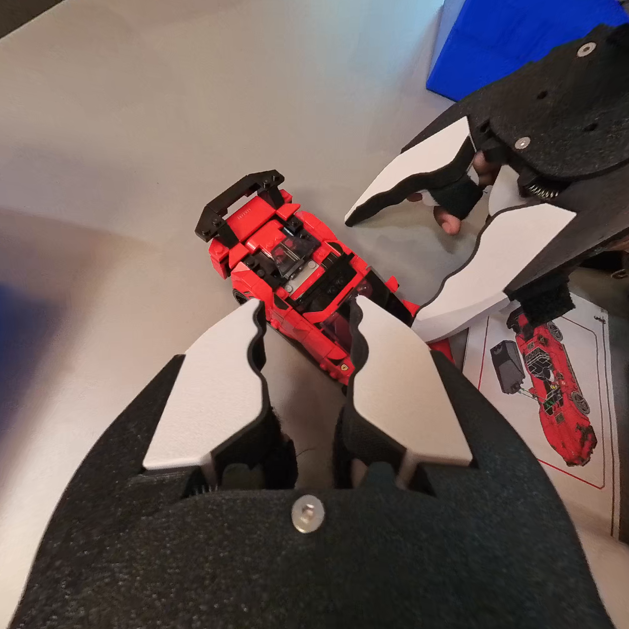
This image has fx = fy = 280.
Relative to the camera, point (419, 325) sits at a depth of 15.5 cm.
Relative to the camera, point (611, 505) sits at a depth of 18.8 cm.
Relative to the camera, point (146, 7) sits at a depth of 25.1 cm.
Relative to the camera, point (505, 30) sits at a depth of 24.5 cm.
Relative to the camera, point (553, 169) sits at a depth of 12.6 cm.
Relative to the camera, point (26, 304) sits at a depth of 15.4 cm.
